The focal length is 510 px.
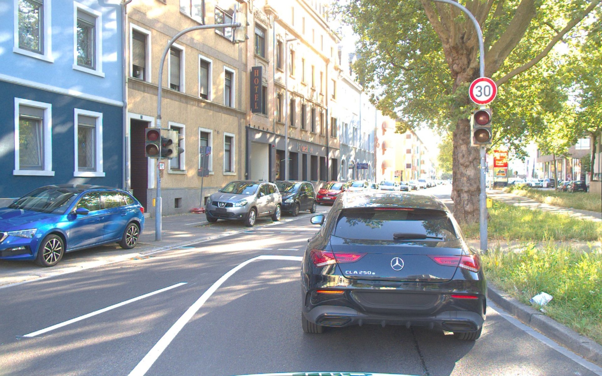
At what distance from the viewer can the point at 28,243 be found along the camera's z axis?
961 cm

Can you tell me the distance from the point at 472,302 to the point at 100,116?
16256 millimetres

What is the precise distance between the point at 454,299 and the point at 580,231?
36.9 feet

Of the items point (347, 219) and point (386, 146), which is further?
point (386, 146)

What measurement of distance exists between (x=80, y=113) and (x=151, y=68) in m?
4.43

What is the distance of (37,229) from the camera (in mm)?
9788

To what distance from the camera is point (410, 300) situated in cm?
415

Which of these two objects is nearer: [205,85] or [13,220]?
[13,220]

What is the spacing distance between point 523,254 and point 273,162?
24.3 m

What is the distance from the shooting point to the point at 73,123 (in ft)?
53.8

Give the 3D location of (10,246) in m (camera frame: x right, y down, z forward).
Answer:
(-5.54, 1.09, 9.48)

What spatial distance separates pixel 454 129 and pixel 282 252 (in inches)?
265

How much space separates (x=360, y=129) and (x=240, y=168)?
107ft

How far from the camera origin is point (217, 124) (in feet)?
84.0

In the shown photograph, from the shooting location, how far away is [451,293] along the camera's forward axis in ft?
14.0

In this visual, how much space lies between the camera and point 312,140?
40803 mm

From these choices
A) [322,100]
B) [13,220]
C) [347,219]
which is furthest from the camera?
[322,100]

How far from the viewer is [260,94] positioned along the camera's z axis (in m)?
29.0

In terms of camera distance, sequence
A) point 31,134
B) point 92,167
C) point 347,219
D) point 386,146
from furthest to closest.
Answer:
point 386,146 → point 92,167 → point 31,134 → point 347,219

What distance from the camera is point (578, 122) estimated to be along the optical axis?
5120 centimetres

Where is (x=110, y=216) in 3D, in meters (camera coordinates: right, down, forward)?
(-4.55, 0.70, 11.79)

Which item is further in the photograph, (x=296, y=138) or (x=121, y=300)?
(x=296, y=138)

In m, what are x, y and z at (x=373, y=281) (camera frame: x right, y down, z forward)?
(0.58, 0.78, 4.29)
